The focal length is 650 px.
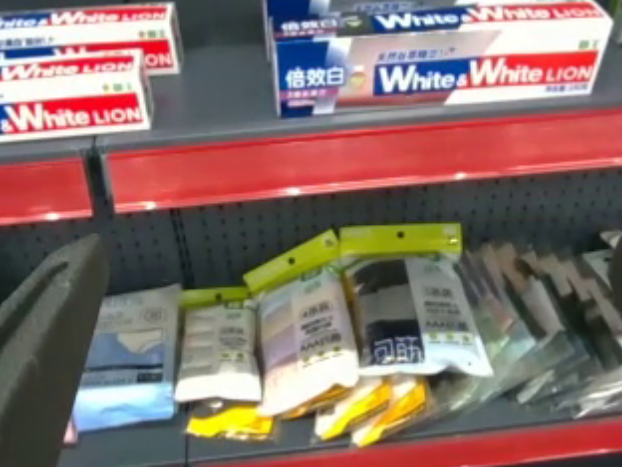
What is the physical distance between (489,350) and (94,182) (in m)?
0.481

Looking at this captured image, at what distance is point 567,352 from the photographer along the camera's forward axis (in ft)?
2.488

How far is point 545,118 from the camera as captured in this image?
47.4cm

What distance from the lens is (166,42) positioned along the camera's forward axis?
0.518m

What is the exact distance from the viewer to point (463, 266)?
86.6 centimetres

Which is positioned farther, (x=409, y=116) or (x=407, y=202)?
(x=407, y=202)

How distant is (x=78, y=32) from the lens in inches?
19.99

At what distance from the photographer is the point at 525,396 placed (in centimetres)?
74.8

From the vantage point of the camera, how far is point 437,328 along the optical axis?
731 millimetres

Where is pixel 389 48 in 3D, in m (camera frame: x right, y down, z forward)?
(0.051, -0.121, 0.452)

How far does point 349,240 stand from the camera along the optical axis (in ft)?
2.752

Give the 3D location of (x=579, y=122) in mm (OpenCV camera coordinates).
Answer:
(187, -77, 478)

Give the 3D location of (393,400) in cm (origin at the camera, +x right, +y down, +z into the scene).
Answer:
(8.7, 18.2, 71.3)

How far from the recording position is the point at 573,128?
47.8cm

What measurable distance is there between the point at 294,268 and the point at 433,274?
0.585 feet

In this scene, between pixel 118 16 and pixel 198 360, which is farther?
pixel 198 360

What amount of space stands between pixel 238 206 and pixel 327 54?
418 millimetres

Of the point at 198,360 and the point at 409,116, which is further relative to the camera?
the point at 198,360

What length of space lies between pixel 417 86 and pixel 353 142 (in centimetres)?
6.0

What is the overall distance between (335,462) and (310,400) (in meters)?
0.074

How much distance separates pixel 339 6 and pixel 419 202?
40.4 cm
